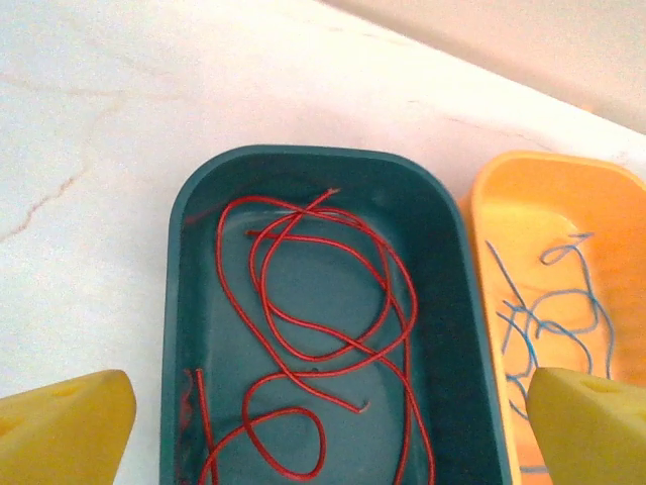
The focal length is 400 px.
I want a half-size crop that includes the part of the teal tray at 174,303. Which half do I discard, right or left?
Right.
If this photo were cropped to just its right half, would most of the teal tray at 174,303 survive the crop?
No.
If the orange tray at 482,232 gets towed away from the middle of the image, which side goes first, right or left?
Right.
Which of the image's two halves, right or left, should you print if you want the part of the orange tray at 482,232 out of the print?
Left.
